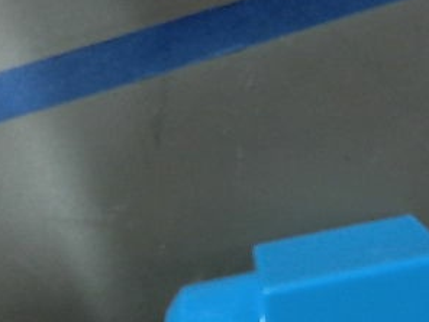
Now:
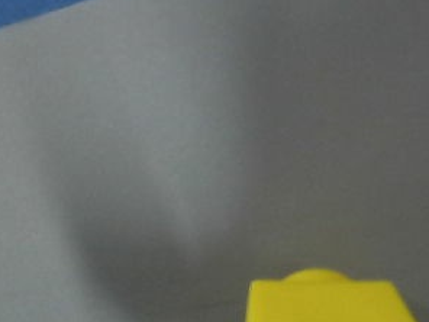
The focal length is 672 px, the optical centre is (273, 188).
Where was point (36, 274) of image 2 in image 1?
out of view
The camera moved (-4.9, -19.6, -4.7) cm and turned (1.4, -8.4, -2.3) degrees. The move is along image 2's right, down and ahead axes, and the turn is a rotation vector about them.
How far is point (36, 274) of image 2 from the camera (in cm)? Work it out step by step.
In image 1: out of view, so can't triangulate
Depth by eye ≈ 17.3 cm
